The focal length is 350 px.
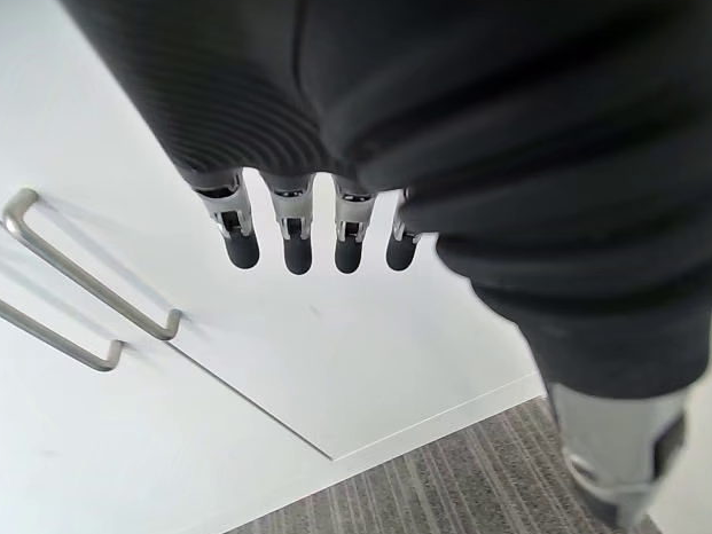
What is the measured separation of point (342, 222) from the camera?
0.161 meters

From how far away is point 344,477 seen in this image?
1.821 ft

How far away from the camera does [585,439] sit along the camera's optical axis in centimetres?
8.7

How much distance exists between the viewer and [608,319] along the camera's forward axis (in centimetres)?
6.2

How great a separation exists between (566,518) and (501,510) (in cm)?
8.0

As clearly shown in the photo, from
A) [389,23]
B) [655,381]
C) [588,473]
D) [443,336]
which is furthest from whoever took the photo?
[443,336]

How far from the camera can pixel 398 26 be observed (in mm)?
48

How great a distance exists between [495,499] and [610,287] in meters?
0.548

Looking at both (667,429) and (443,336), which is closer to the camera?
(667,429)

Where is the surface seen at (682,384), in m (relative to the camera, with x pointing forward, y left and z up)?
(0.071, -0.070, -0.025)

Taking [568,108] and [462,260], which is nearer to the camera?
[568,108]

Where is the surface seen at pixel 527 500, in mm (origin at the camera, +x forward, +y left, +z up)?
(460, -236, -320)

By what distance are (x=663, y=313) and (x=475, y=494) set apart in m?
0.546

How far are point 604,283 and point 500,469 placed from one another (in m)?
0.556

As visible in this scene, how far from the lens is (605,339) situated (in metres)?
0.065

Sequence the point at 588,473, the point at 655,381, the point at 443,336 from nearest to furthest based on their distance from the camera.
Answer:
the point at 655,381, the point at 588,473, the point at 443,336

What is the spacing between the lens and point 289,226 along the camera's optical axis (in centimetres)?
15.6

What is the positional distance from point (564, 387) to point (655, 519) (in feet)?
1.703

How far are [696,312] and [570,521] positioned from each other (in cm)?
53.2

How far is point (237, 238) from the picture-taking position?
0.465 ft

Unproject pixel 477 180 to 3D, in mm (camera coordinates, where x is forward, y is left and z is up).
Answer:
(61, -21, 15)

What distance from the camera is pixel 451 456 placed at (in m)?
0.533

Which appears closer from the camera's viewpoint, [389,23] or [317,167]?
[389,23]
